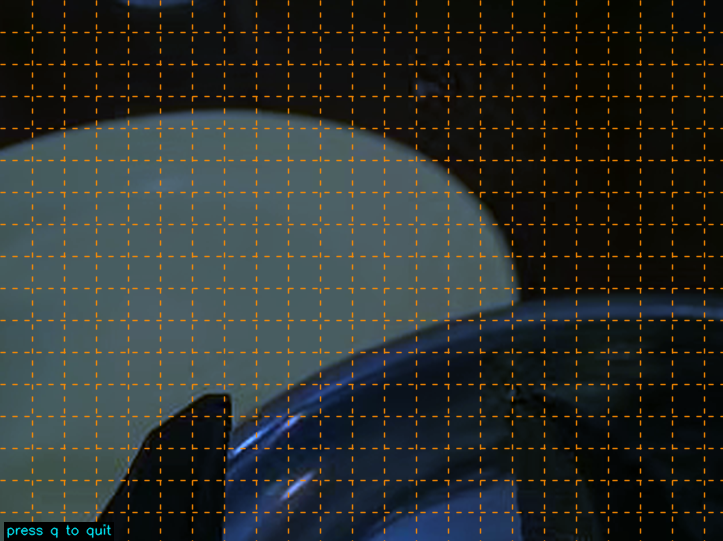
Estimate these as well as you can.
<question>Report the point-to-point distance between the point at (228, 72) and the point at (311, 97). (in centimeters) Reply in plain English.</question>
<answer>Approximately 4.8 cm.</answer>
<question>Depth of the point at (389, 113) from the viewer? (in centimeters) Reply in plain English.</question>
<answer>Its depth is about 34.8 cm.</answer>
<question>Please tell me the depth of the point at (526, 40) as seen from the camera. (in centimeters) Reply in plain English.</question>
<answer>37.7 cm from the camera.</answer>
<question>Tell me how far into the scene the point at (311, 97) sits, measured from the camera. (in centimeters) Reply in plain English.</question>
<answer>About 36.8 cm.</answer>
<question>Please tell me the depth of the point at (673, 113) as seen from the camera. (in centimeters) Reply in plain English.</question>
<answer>It's roughly 32.3 cm from the lens.</answer>
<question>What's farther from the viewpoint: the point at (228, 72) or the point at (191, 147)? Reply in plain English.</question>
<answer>The point at (228, 72) sits farther back.</answer>
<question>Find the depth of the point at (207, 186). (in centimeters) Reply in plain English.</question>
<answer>About 32.2 cm.</answer>
